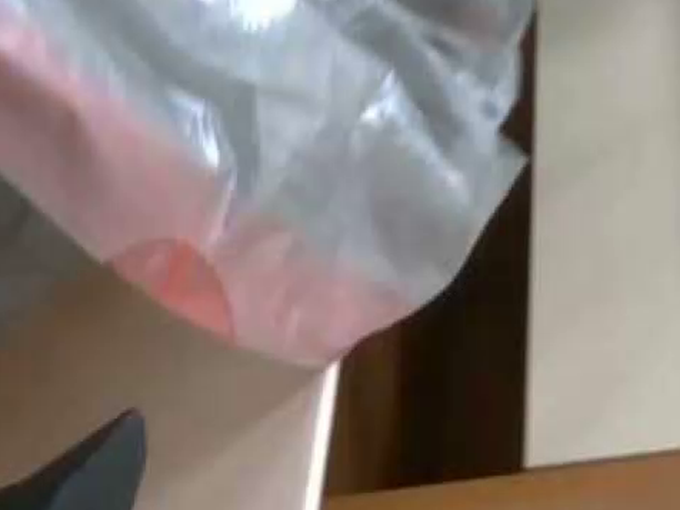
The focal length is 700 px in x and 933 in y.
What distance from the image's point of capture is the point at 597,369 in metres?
0.38

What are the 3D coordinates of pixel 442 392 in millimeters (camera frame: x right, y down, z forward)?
(119, 121, 798)

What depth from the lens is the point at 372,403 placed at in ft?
2.21

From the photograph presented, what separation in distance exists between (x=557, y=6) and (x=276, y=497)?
0.45m

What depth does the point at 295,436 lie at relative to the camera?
0.741 feet

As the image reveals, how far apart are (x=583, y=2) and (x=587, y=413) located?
282 millimetres

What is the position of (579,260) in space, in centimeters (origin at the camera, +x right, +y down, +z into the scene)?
(14.9, 0.3, 42.9)

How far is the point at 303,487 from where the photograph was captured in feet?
0.70

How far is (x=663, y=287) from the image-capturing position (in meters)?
0.38

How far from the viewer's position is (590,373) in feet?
1.27

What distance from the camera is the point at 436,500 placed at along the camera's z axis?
0.40m

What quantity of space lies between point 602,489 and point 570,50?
0.28m

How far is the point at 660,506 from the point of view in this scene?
1.120 feet

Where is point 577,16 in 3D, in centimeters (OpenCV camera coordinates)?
(18.5, -13.8, 54.5)

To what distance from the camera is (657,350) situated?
36.7 centimetres
